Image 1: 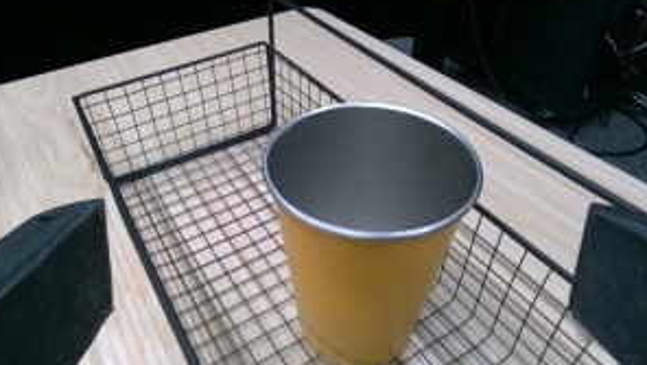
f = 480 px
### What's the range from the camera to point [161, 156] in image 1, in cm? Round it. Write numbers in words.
Thirty-eight centimetres.

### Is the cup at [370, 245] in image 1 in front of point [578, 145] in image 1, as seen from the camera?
Yes.

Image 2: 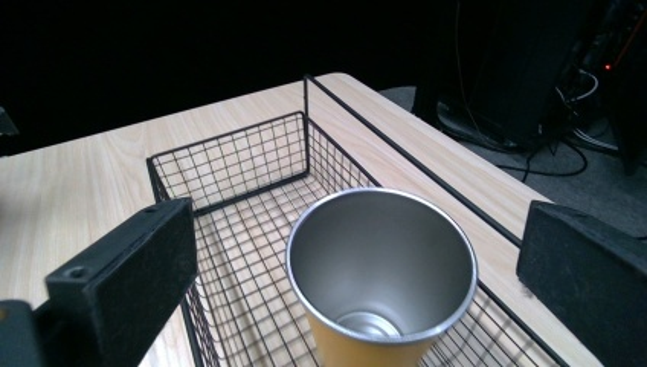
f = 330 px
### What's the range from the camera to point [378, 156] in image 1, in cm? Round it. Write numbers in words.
Twenty-three centimetres.

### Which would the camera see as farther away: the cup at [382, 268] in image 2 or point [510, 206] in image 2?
Point [510, 206] in image 2.

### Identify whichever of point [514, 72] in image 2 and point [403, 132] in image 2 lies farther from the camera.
Point [514, 72] in image 2.

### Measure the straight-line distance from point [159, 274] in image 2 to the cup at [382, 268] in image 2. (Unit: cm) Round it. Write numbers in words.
Seventeen centimetres.

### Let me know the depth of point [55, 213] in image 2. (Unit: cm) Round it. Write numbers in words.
Thirty-three centimetres.

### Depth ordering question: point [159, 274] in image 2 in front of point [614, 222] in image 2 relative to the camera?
Yes.

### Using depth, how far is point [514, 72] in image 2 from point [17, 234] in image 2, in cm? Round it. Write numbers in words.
One hundred fifty-three centimetres.

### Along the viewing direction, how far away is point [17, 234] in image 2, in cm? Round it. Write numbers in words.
Thirty-one centimetres.

